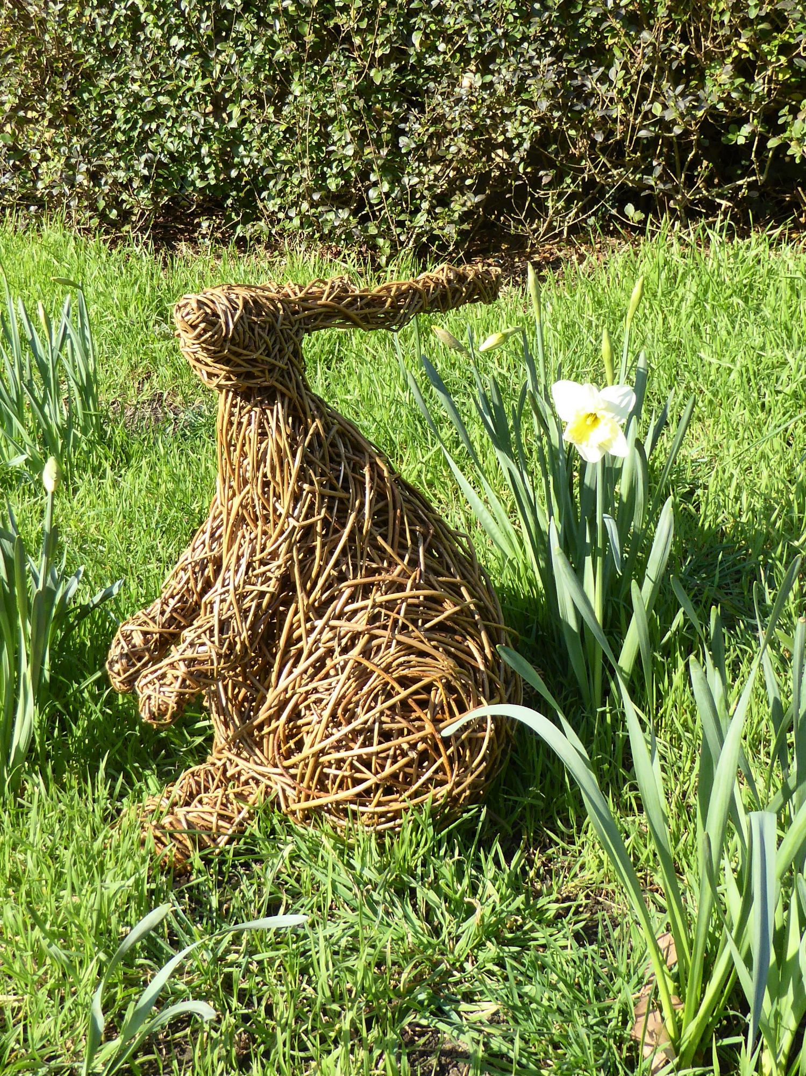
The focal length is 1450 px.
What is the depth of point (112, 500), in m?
2.040
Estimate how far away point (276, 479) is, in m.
1.376
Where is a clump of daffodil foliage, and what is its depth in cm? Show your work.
Position in the image: (570, 495)
Endpoints: (531, 269), (647, 698)
Span in the image = √((647 - 531)² + (698 - 269)²) = 444 px
Actual span ≈ 48.5 cm
Distance from the camera = focal length × actual span / span in the image = 1450 × 48.5 / 444 = 158.4 cm
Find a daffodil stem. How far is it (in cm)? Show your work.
Position in the image: (600, 580)
Endpoints: (598, 709), (600, 459)
Span in the image = √((600 - 598)² + (709 - 459)²) = 250 px
Actual span ≈ 26.2 cm
Distance from the camera = focal length × actual span / span in the image = 1450 × 26.2 / 250 = 152.0 cm
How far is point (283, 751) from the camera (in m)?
1.440
